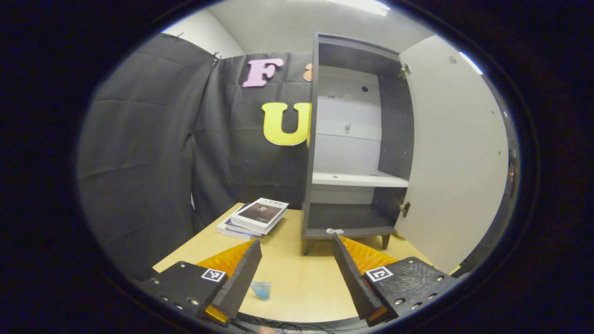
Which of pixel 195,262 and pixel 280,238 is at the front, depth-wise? Pixel 195,262
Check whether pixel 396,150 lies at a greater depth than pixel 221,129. No
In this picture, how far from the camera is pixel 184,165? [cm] 76.4 cm
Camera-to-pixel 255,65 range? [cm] 86.6 cm
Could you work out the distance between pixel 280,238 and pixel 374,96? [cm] 95.0 cm
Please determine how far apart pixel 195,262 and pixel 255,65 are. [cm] 142.1 cm
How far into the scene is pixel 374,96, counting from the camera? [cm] 63.7 cm
